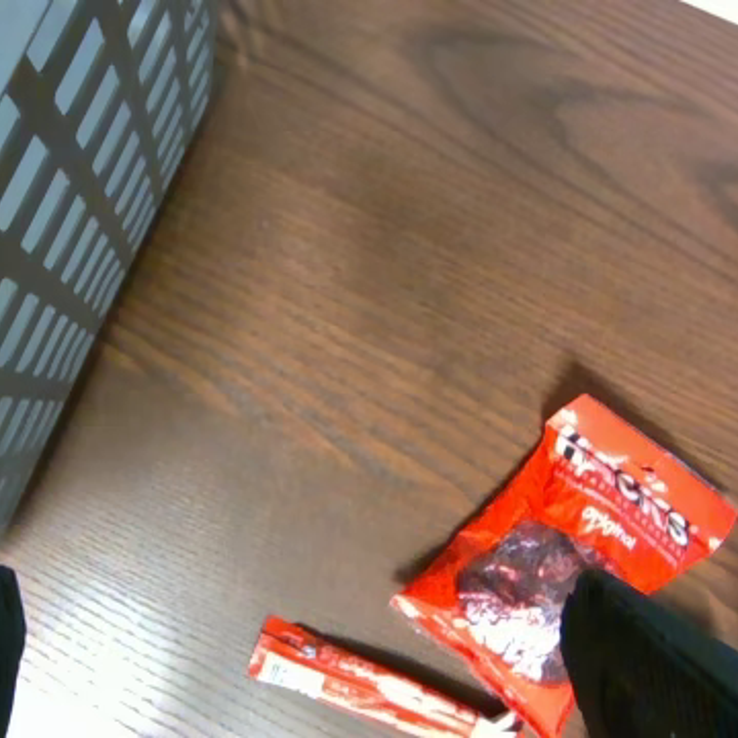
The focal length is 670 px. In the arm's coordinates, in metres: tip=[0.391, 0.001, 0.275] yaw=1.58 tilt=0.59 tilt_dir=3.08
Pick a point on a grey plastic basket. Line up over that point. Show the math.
Grey plastic basket: pixel (3, 72)
Going straight down, the gripper lands at: (261, 497)
Gap right in the image ≈ -0.052 m
Gap up in the image ≈ 0.090 m
Image right, in the arm's axes = (cos(yaw), sin(yaw)) = (cos(1.58), sin(1.58)) = (-0.009, 1.000)
Image up, in the arm's axes = (-sin(yaw), cos(yaw)) = (-1.000, -0.009)
Move = gap right · image right + gap up · image up = -0.052 · (-0.009, 1.000) + 0.090 · (-1.000, -0.009) = (-0.090, -0.053) m
Goal = tip + move = (0.391, 0.001) + (-0.090, -0.053) = (0.301, -0.052) m
Distance to move = √((-0.090)² + (-0.053)²) = 0.104 m
Lined up before the move (within 0.02 m)? 0.104 ≥ 0.02, so no
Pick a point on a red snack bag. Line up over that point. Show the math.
Red snack bag: pixel (603, 505)
Going straight down, the gripper lands at: (261, 497)
Gap right in the image ≈ 0.179 m
Gap up in the image ≈ -0.001 m
Image right, in the arm's axes = (cos(yaw), sin(yaw)) = (cos(1.58), sin(1.58)) = (-0.009, 1.000)
Image up, in the arm's axes = (-sin(yaw), cos(yaw)) = (-1.000, -0.009)
Move = gap right · image right + gap up · image up = 0.179 · (-0.009, 1.000) + (-0.001) · (-1.000, -0.009) = (-0.001, 0.179) m
Goal = tip + move = (0.391, 0.001) + (-0.001, 0.179) = (0.390, 0.180) m
Distance to move = √((-0.001)² + 0.179²) = 0.179 m
Lined up before the move (within 0.02 m)? 0.179 ≥ 0.02, so no
